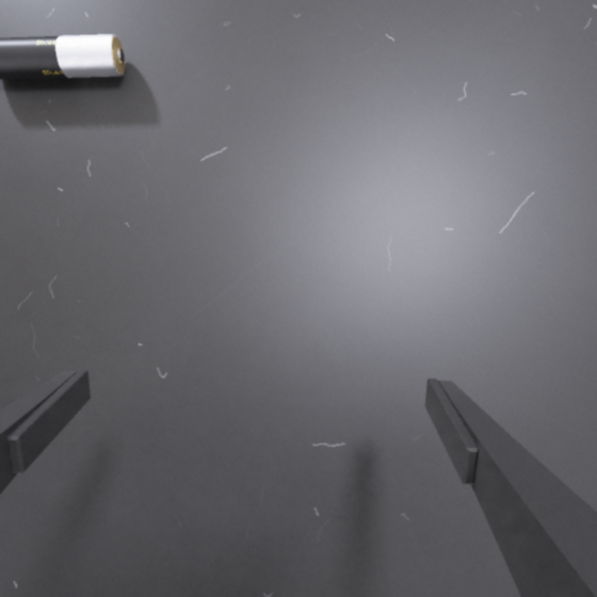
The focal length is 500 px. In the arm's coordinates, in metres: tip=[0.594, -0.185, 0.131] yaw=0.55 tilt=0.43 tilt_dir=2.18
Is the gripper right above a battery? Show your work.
Battery: at (61, 57)
Going straight down, the gripper lands at: (275, 385)
Error right in the image ≈ -0.082 m
Error up in the image ≈ 0.117 m
Image right, in the arm's axes = (cos(yaw), sin(yaw)) = (cos(0.55), sin(0.55)) = (0.853, 0.523)
Image up, in the arm's axes = (-sin(yaw), cos(yaw)) = (-0.523, 0.853)
Move = error right * image right + error up * image up = -0.082 * (0.853, 0.523) + 0.117 * (-0.523, 0.853) = (-0.131, 0.057) m
Goal = tip + move = (0.594, -0.185) + (-0.131, 0.057) = (0.463, -0.128) m
Distance to move = sqrt((-0.131)^2 + 0.057^2) = 0.143 m
Lined up (within 0.02 m)? 0.143 >= 0.02, so no
